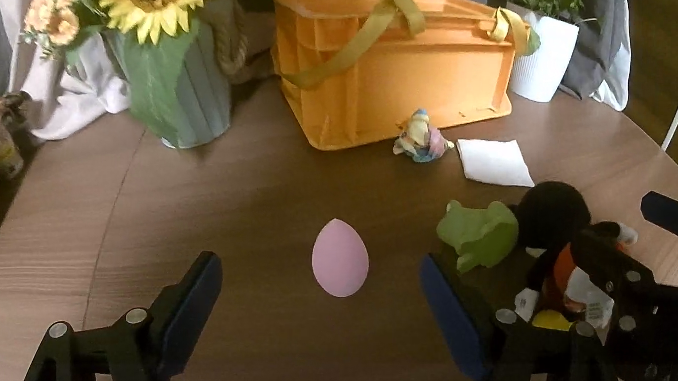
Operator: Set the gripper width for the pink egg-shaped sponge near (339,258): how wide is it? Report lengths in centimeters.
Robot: Approx. 4.0 centimeters
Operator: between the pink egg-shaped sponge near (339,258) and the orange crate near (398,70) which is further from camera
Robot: The orange crate
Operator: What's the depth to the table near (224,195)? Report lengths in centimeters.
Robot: Approx. 27.2 centimeters
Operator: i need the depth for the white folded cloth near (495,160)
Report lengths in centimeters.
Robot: Approx. 28.9 centimeters
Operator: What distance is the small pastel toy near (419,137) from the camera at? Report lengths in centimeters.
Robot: Approx. 27.7 centimeters
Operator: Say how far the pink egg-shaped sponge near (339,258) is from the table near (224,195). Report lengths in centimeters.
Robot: Approx. 14.0 centimeters
